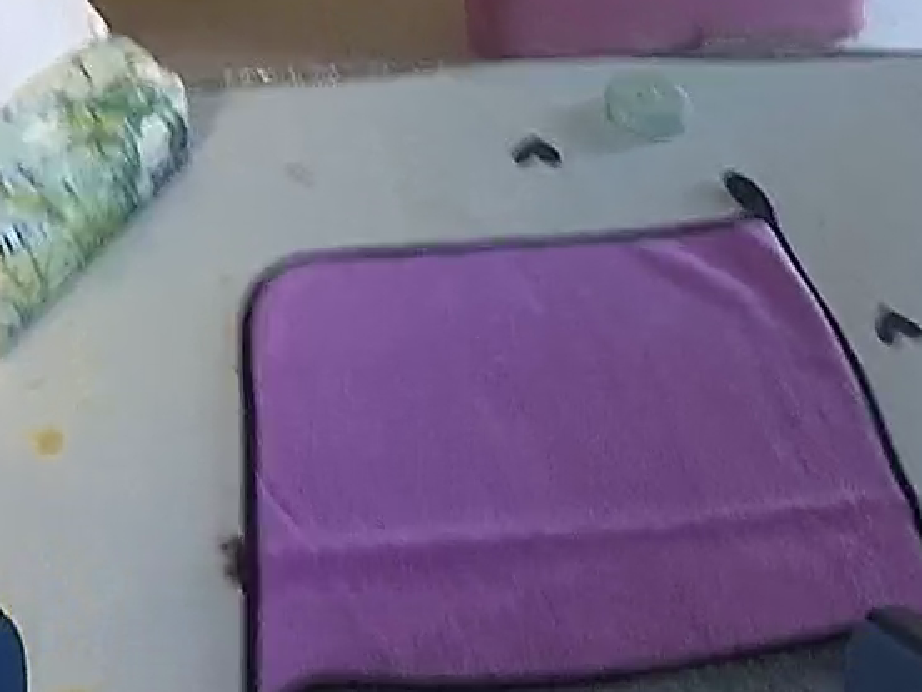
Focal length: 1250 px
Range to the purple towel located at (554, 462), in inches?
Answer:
That's 21.2 in.
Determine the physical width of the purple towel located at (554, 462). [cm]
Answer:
Roughly 28.5 cm.
